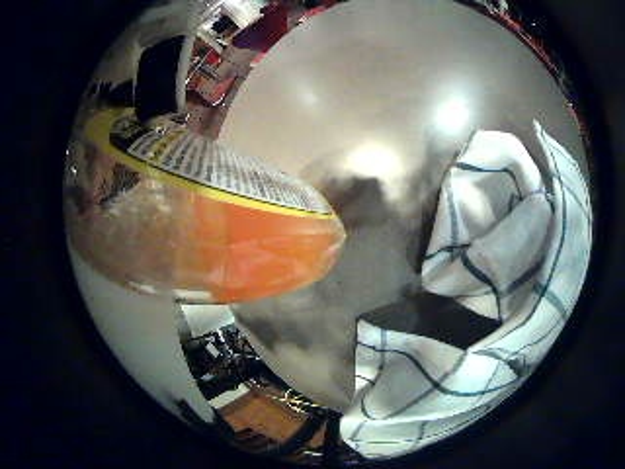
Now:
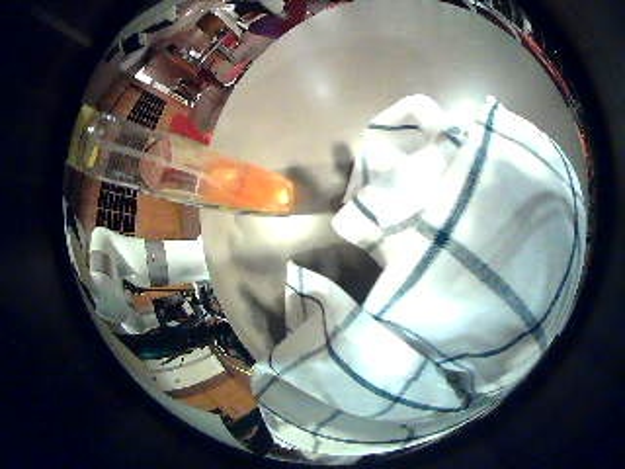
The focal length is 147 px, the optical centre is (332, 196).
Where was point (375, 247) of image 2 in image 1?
[468, 295]
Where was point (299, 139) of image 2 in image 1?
[345, 173]
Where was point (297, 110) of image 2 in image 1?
[330, 132]
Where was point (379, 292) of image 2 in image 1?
[489, 337]
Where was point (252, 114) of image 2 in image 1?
[262, 138]
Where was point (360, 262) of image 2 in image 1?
[441, 307]
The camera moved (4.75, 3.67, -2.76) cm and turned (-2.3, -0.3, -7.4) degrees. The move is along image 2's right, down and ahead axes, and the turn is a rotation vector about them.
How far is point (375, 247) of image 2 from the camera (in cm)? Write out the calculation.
Match in image 1: (468, 295)
Lens distortion: too large to triangulate
Depth ≈ 8.4 cm
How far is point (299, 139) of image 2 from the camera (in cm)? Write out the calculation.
Match in image 1: (345, 173)
Lens distortion: small
With the camera's turn undone = (345, 173) rotated by (2.3, 0.3, 7.4) degrees = (349, 169)
Parallax in x = 349 - 299 = 50 px
Pixels from centre = 349 - 332 = 17 px
Depth = (focal length · move right - pixels from centre · move ahead) / parallax = (147 · 4.75 - 17 · (-2.76)) / 50 = (698.25 - (-46.92)) / 50 = 745.17 / 50 = 14.9 cm
